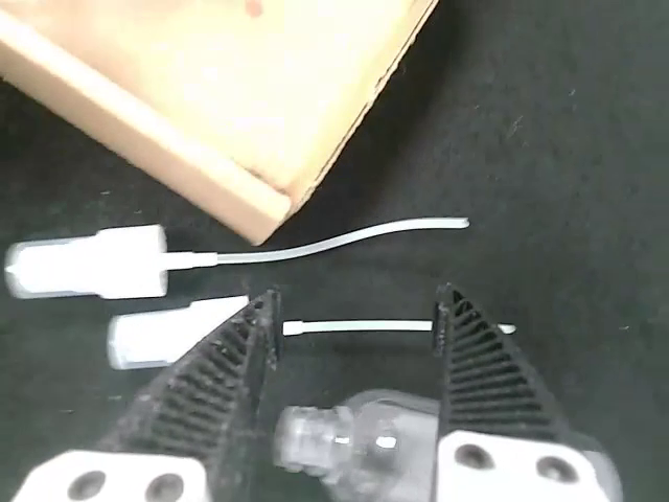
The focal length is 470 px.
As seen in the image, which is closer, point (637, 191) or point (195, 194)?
point (195, 194)

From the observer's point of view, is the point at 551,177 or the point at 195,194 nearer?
the point at 195,194

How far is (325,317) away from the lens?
0.585ft

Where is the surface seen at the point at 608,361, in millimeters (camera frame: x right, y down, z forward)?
(123, 50, 208)

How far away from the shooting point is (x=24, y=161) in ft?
0.522

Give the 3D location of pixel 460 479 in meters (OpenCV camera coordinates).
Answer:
(0.020, 0.035, 0.072)

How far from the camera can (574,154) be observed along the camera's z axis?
217 mm

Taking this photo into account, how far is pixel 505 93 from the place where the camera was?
0.211 m

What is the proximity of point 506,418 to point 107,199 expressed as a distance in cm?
14.1

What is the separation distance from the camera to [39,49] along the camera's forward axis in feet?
0.375

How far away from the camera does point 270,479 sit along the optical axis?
167 millimetres

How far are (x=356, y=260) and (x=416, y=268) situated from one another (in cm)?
2.5

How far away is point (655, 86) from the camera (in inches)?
9.26

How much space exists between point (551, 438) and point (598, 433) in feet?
0.493

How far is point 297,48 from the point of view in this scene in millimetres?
188

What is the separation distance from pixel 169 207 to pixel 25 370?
69 mm

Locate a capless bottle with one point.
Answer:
(351, 435)

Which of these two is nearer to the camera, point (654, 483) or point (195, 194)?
point (195, 194)
